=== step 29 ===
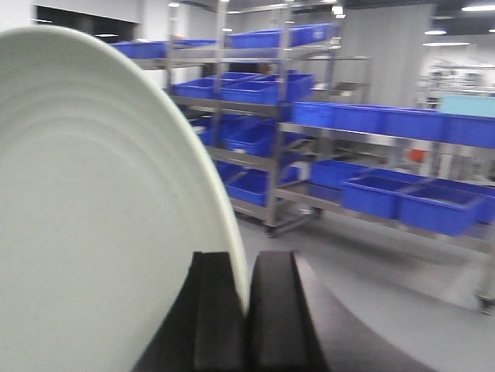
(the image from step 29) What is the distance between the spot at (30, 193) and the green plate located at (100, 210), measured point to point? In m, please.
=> around 0.040 m
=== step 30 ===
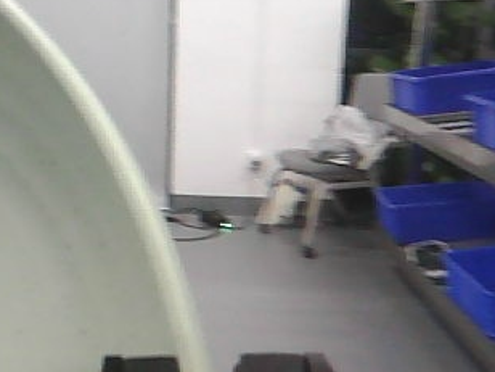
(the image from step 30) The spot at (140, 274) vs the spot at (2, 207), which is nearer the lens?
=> the spot at (140, 274)
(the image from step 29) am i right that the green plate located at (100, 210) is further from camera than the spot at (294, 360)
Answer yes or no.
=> yes
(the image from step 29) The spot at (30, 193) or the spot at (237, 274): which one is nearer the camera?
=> the spot at (237, 274)
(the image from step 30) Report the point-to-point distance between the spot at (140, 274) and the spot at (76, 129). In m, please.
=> around 0.026 m
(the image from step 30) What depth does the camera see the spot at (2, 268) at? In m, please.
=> around 0.153 m
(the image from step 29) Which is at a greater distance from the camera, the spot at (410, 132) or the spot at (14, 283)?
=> the spot at (410, 132)
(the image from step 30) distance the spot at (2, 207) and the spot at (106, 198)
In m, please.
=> around 0.030 m
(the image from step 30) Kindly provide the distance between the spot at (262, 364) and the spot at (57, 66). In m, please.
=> around 0.058 m
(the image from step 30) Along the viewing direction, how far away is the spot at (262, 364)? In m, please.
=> around 0.106 m
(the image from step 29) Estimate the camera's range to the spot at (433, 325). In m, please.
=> around 1.911 m
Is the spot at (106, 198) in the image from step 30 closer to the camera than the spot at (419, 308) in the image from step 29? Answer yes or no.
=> yes
